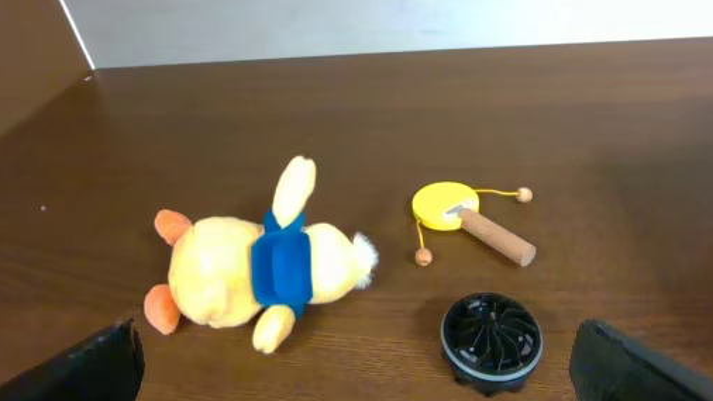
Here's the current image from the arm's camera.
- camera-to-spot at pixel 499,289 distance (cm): 29.2
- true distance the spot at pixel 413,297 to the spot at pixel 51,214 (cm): 34.4
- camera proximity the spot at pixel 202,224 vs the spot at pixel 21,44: spot at pixel 202,224
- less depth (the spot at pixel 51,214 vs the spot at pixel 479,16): spot at pixel 51,214
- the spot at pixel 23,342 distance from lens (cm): 30.7
